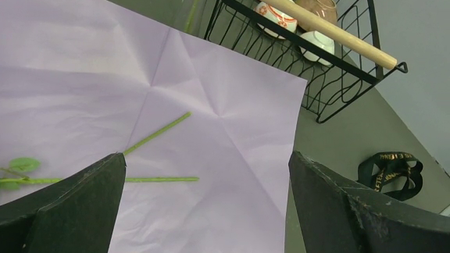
* **the green stem @ (187,115) L/R of the jaws:** left
* **L/R offset from the jaws to the vase @ (188,16) (mm; use signs: + is right):** -29
* **depth at the green stem @ (187,115) (mm):** 518
* **the vase @ (188,16) along-axis offset from the jaw tips (mm):** 352
